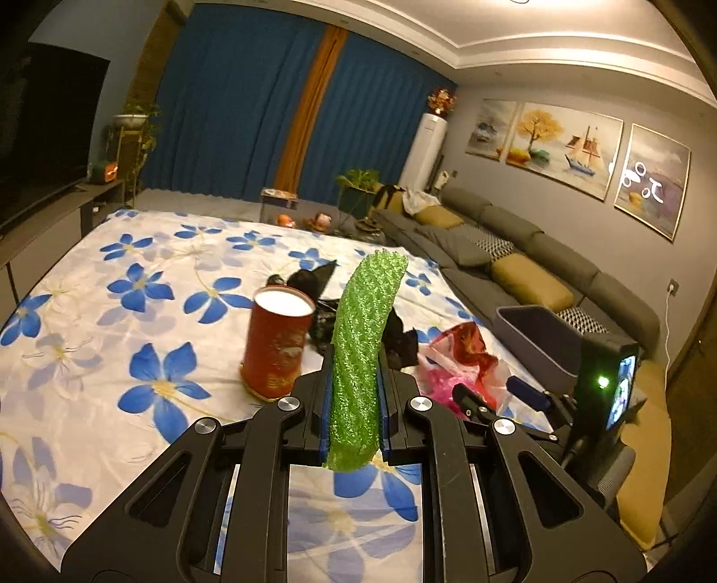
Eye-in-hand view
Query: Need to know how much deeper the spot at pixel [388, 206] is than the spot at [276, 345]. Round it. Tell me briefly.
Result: I'd say 260cm.
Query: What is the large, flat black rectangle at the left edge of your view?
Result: A television
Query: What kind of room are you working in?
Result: I'm in a living room with a long sofa and a TV.
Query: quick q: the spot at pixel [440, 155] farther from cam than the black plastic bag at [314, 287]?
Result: yes
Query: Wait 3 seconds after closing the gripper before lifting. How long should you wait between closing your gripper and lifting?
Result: 3 seconds
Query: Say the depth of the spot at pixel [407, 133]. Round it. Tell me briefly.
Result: Close to 313cm.
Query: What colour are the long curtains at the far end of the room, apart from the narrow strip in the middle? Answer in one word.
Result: Blue
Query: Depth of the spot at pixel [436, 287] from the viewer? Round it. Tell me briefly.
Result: The spot at pixel [436, 287] sits about 61cm away.
